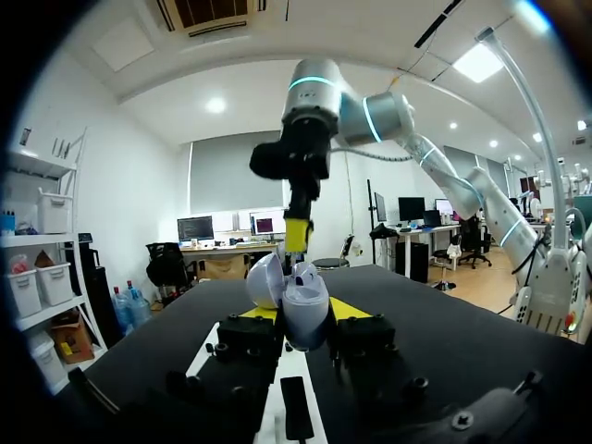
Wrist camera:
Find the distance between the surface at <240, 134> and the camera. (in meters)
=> 2.839 m
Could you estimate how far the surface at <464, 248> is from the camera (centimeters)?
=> 227.7 cm
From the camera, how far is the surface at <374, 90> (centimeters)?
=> 179.5 cm
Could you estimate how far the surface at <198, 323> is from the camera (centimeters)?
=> 31.7 cm
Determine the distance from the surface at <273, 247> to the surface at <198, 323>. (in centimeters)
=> 193.1 cm
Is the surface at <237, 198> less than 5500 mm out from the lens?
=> yes
